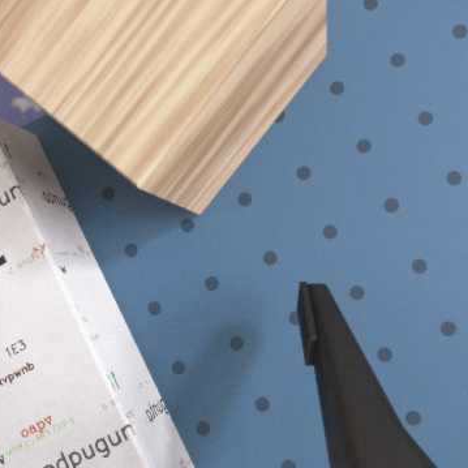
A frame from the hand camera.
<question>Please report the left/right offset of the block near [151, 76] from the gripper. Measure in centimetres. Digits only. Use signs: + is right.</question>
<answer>1.3</answer>
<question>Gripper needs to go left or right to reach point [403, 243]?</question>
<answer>right</answer>
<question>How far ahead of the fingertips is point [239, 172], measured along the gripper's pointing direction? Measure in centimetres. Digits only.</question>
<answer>3.3</answer>
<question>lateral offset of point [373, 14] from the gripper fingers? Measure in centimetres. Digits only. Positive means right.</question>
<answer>6.4</answer>
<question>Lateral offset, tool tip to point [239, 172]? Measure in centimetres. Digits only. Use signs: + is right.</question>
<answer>2.9</answer>
